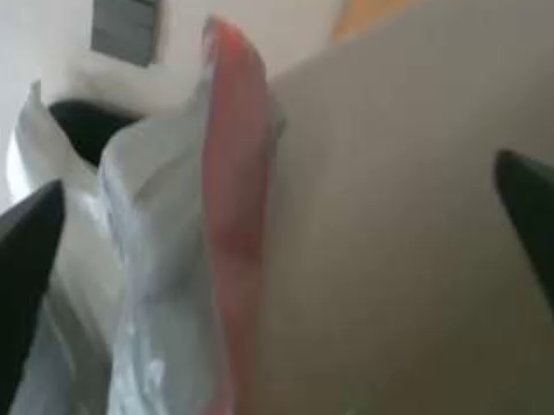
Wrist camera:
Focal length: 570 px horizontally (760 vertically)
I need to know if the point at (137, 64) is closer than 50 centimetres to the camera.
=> no
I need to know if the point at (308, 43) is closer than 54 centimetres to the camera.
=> no
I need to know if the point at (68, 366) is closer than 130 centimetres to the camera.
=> yes
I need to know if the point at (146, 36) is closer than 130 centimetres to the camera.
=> yes
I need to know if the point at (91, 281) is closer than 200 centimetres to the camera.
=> yes
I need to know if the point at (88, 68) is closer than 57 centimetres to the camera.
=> no
